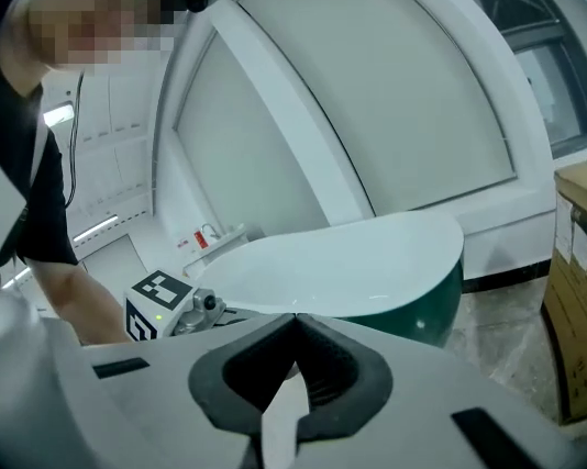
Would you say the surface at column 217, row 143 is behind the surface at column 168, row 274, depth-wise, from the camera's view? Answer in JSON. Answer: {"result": true}
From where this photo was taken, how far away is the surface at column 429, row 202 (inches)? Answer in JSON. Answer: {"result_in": 28.0}
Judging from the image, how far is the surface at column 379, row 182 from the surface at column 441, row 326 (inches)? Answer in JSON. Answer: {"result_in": 29.0}
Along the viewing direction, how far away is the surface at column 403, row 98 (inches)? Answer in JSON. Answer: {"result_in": 22.2}
